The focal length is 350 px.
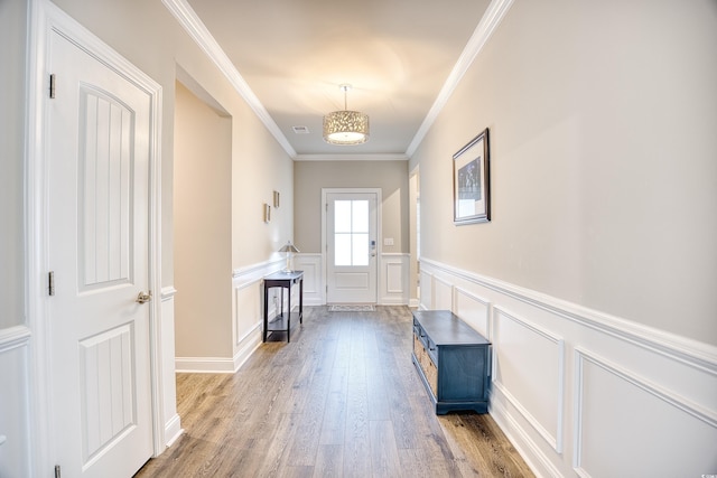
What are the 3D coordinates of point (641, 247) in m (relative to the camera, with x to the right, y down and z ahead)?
(0.90, 0.03, 1.10)

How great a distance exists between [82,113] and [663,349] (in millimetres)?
2225

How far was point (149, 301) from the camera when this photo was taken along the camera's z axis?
1849 mm

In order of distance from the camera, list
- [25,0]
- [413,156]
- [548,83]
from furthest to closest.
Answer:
1. [413,156]
2. [548,83]
3. [25,0]

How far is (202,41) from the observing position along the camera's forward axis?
243 cm

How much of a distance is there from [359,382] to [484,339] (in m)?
1.10

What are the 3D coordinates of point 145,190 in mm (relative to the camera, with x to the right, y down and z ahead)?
(-1114, -251, 1810)

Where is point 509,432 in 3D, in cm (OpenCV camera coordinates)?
(89, 114, 204)

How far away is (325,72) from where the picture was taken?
2.98m

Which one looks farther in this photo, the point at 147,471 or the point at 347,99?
the point at 347,99

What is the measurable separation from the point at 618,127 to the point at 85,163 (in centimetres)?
203

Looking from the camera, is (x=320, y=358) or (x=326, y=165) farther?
(x=326, y=165)

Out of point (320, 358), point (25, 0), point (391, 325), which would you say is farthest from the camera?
point (391, 325)

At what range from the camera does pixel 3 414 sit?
1.10 metres

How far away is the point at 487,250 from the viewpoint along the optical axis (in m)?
2.41

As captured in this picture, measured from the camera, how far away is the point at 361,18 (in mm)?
2244

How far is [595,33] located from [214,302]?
10.1 feet

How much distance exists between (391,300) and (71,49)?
530 cm

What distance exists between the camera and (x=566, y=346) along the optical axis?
151 cm

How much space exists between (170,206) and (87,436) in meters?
1.20

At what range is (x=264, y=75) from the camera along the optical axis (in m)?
3.07

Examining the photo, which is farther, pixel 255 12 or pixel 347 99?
pixel 347 99

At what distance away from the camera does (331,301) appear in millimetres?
6055
